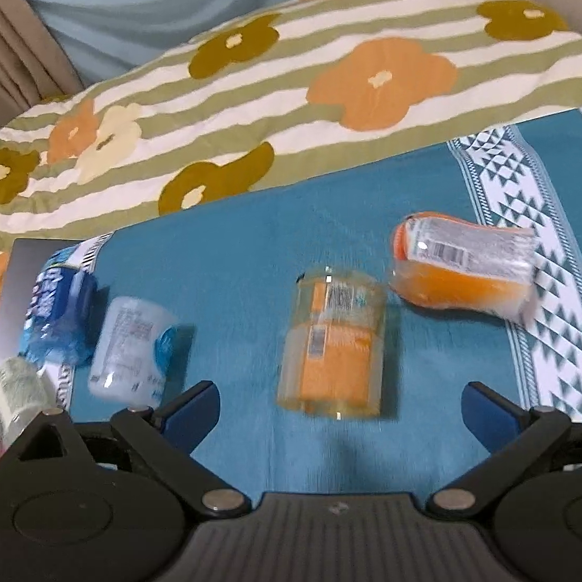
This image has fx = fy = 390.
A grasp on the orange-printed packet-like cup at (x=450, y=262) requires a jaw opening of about 0.050 metres.
